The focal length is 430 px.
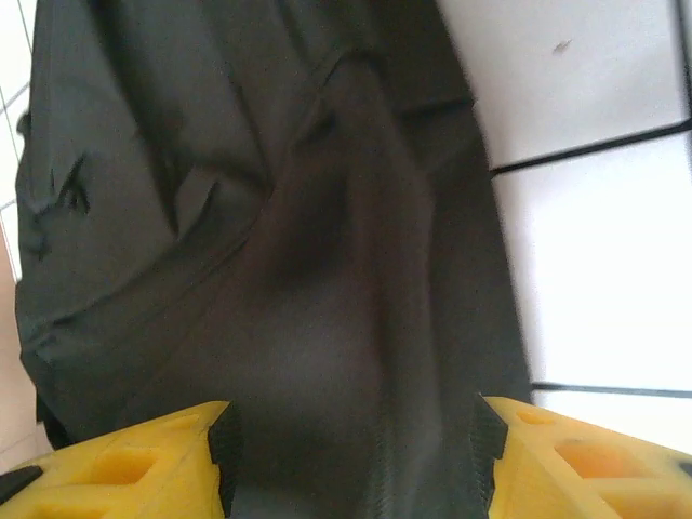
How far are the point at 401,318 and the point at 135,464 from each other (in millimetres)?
100

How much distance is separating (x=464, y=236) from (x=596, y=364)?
0.258 ft

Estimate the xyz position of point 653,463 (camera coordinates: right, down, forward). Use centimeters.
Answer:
(4.5, 2.9, 6.2)

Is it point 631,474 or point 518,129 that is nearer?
point 631,474

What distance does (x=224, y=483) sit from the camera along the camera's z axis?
0.084 m

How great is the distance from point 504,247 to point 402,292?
5.8 centimetres

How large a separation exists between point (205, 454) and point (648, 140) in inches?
7.02

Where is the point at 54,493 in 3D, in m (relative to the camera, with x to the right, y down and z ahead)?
(-0.040, 0.031, 0.058)

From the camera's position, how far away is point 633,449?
66mm

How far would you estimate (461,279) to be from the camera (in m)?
0.178

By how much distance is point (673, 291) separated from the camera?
0.160 meters

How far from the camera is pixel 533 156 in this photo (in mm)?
180

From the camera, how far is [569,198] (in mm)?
175

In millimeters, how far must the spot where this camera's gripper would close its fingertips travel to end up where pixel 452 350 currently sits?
94

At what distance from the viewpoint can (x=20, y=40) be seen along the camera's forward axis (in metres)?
0.435

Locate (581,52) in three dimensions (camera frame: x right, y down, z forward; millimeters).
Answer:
(91, -82, 164)

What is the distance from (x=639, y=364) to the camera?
171mm

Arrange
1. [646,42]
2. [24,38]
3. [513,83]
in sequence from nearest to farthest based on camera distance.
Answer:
[646,42] → [513,83] → [24,38]

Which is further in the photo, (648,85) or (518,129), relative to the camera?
(518,129)

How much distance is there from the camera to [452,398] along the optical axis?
7.00 inches

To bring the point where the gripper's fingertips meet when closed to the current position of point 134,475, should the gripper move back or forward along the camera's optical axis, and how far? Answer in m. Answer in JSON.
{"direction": "back", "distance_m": 0.021}

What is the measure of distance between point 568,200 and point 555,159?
0.059 ft

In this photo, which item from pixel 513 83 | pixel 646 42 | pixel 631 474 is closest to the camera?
pixel 631 474

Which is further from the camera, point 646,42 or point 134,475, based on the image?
point 646,42

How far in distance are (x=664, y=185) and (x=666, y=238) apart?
20 millimetres

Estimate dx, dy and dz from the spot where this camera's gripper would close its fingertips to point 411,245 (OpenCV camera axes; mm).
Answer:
(21, -41, 60)

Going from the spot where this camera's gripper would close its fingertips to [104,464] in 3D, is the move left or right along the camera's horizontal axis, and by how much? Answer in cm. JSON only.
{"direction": "left", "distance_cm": 4.1}
